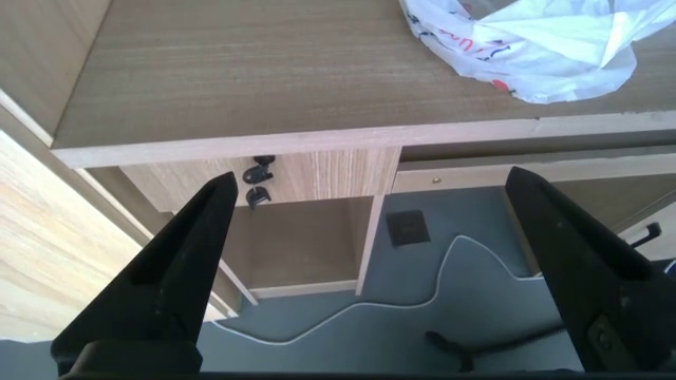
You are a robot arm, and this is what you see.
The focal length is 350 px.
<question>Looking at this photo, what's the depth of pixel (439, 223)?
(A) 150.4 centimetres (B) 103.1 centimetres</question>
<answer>B</answer>
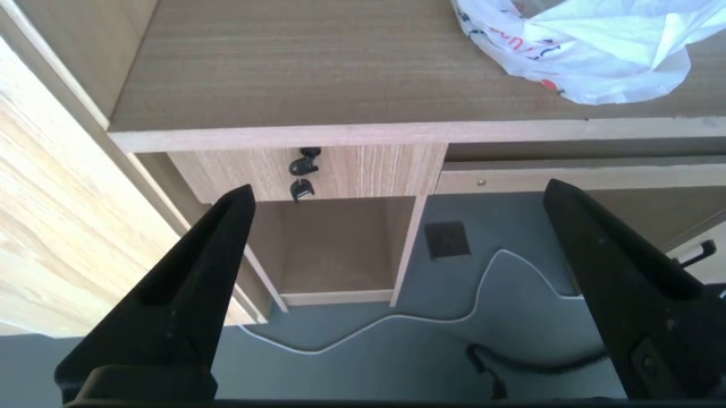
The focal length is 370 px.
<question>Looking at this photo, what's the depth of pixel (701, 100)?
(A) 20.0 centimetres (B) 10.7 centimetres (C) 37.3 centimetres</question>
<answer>C</answer>
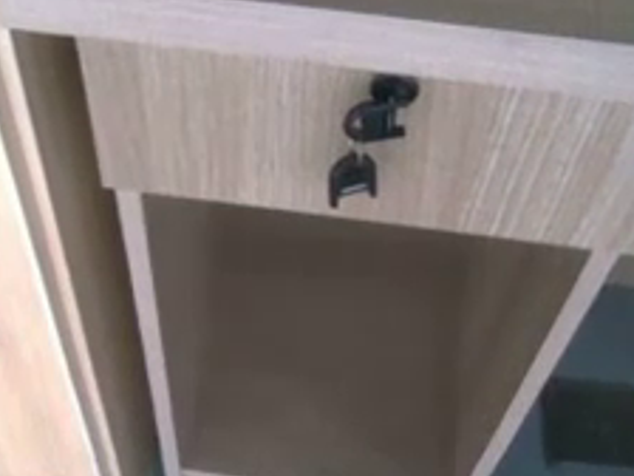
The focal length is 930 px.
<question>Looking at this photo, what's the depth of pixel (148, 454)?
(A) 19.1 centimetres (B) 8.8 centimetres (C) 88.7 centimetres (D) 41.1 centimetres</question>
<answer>C</answer>
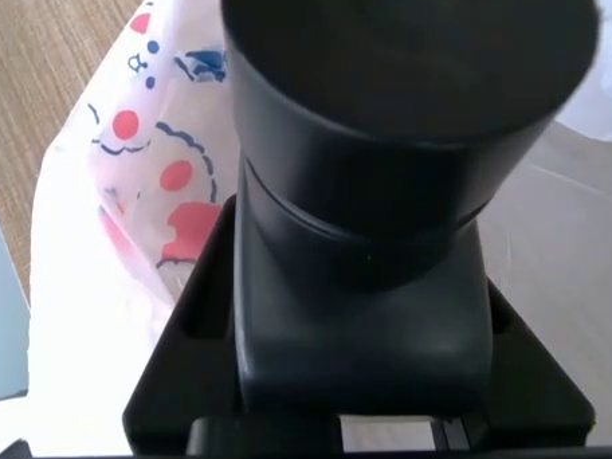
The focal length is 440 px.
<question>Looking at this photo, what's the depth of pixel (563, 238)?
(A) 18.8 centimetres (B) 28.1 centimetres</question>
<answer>A</answer>
